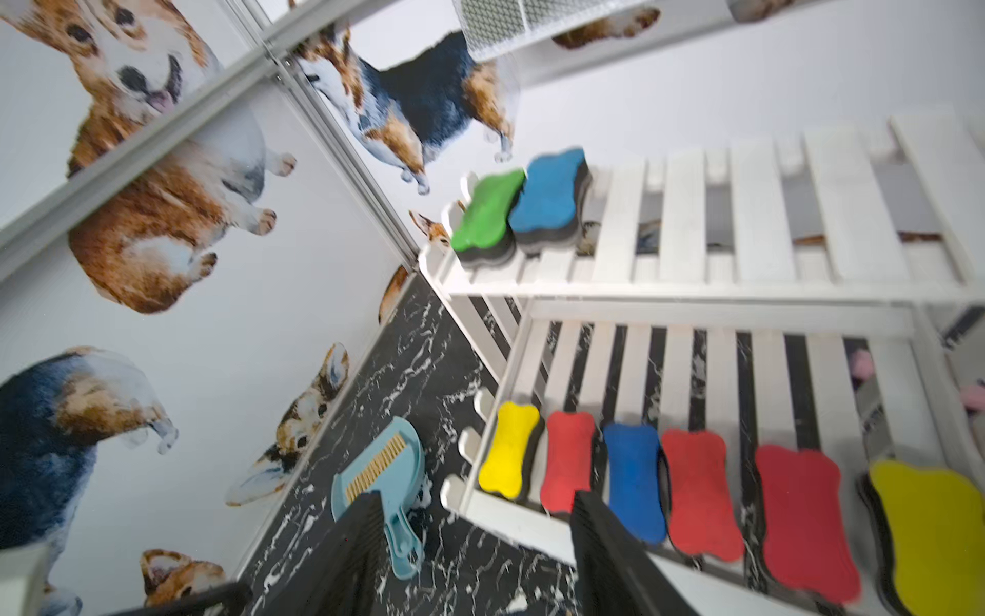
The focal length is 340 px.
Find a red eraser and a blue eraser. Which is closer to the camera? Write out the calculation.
Red eraser: pixel (703, 518), depth ≈ 20.8 cm
Blue eraser: pixel (631, 441), depth ≈ 24.6 cm
Comparison: 20.8 < 24.6
Closer: red eraser
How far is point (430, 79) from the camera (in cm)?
49.6
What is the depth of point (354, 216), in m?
0.694
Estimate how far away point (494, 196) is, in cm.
22.8
